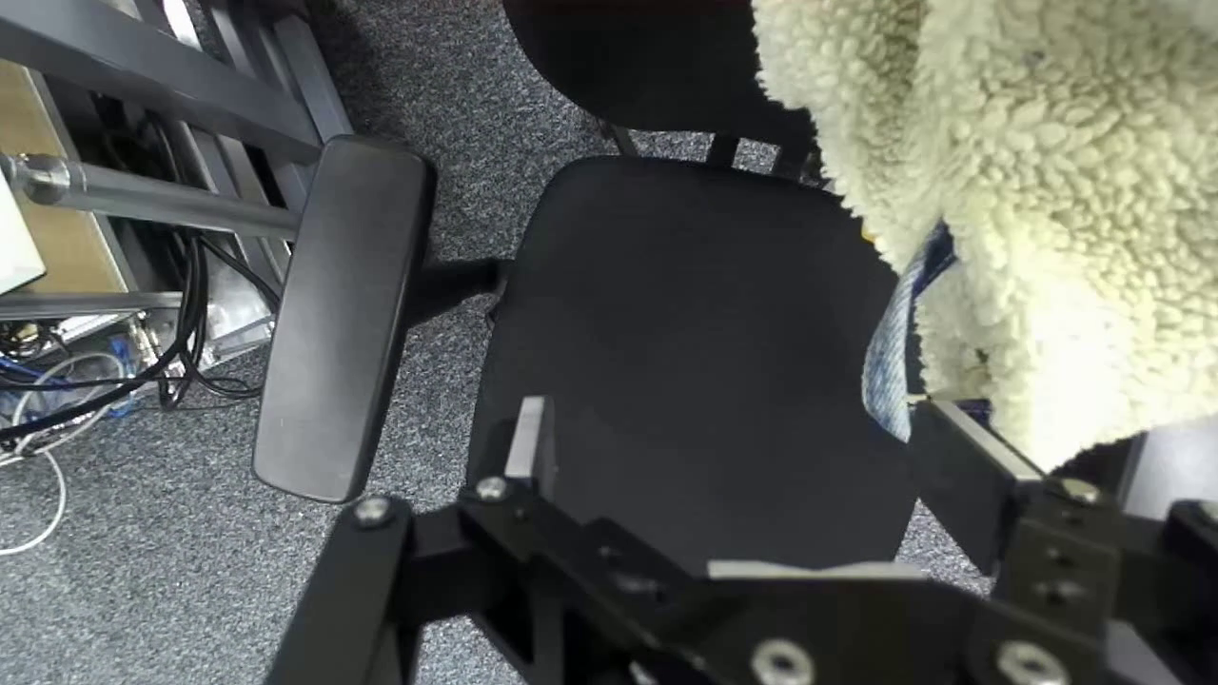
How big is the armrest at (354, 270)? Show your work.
Physical size ≈ 23.6 cm
Endpoints: (303, 496), (383, 143)
Size in pixels = √((383 − 303)² + (496 − 143)²) = 362 px
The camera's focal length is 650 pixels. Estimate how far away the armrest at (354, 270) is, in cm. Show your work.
Distance from the camera = focal length × physical size / size in pixels = 650 × 23.6 / 362 = 42.4 cm
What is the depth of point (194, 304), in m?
0.766
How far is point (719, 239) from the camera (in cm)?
65.4
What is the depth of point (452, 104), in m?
1.132
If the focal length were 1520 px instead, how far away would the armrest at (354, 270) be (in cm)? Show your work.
Distance from the camera = focal length × physical size / size in pixels = 1520 × 23.6 / 362 = 99.1 cm
